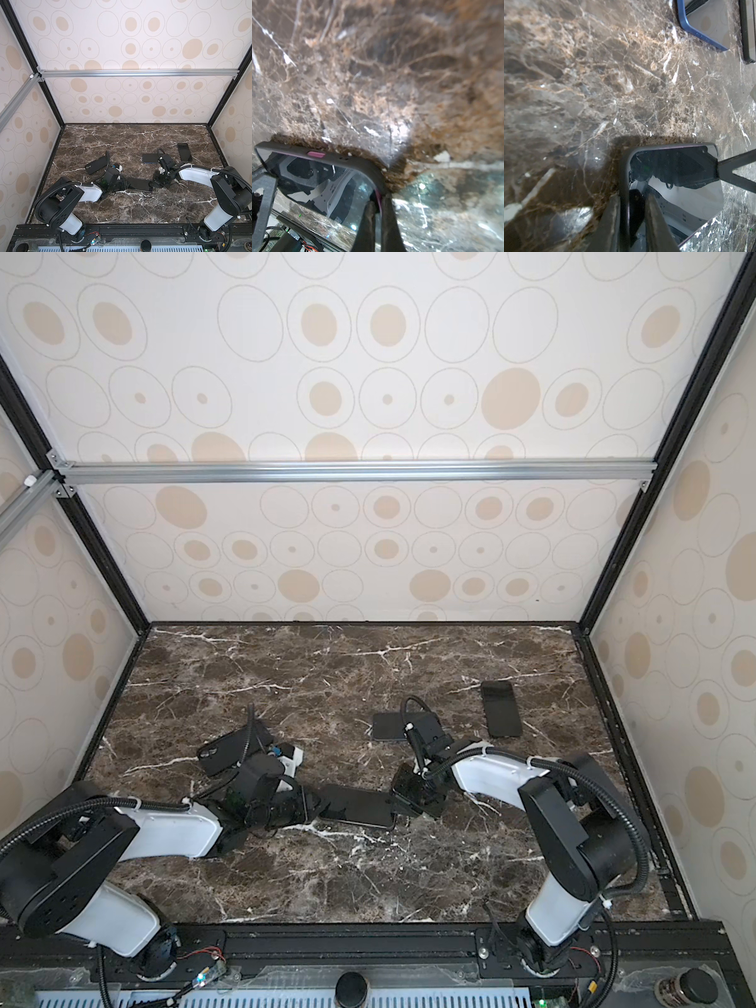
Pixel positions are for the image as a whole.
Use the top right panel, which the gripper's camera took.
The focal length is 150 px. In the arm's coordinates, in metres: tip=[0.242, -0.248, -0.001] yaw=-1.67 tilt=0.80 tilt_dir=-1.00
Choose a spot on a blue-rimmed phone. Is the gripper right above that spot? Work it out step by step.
Blue-rimmed phone: pixel (702, 20)
Spot straight below the gripper: (630, 206)
Offset right in the picture: about 0.135 m
Offset up in the picture: about 0.174 m
Picture right, in the arm's axes = (cos(yaw), sin(yaw)) = (cos(-1.67), sin(-1.67)) = (-0.099, -0.995)
Picture up, in the arm's axes = (-sin(yaw), cos(yaw)) = (0.995, -0.099)
Move = offset right * picture right + offset up * picture up = 0.135 * (-0.099, -0.995) + 0.174 * (0.995, -0.099) = (0.160, -0.152) m
Target = tip + move = (0.242, -0.248) + (0.160, -0.152) = (0.402, -0.400) m
Length of the move = sqrt(0.160^2 + (-0.152)^2) = 0.221 m
Lined up (within 0.02 m)? 0.221 >= 0.02, so no
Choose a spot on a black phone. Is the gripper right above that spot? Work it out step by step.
Black phone: pixel (748, 24)
Spot straight below the gripper: (630, 206)
Offset right in the picture: about 0.334 m
Offset up in the picture: about 0.243 m
Picture right, in the arm's axes = (cos(yaw), sin(yaw)) = (cos(-1.67), sin(-1.67)) = (-0.099, -0.995)
Picture up, in the arm's axes = (-sin(yaw), cos(yaw)) = (0.995, -0.099)
Move = offset right * picture right + offset up * picture up = 0.334 * (-0.099, -0.995) + 0.243 * (0.995, -0.099) = (0.209, -0.356) m
Target = tip + move = (0.242, -0.248) + (0.209, -0.356) = (0.451, -0.604) m
Length of the move = sqrt(0.209^2 + (-0.356)^2) = 0.413 m
Lined up (within 0.02 m)? 0.413 >= 0.02, so no
